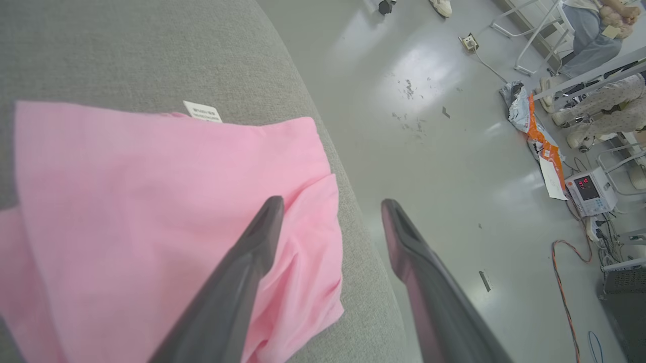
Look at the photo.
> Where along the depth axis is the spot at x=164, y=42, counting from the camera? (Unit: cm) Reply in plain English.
The camera sees the spot at x=164, y=42 at a depth of 20.4 cm.
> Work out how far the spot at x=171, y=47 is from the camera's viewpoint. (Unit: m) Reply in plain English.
The camera sees the spot at x=171, y=47 at a depth of 0.205 m.
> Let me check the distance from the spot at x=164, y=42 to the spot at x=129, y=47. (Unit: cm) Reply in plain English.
The estimated distance from the spot at x=129, y=47 to the spot at x=164, y=42 is 2.7 cm.
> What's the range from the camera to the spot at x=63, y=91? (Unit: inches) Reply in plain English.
In camera coordinates, the spot at x=63, y=91 has a depth of 6.0 in.
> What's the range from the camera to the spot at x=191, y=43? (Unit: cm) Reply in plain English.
In camera coordinates, the spot at x=191, y=43 has a depth of 21.8 cm.
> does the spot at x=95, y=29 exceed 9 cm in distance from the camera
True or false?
true
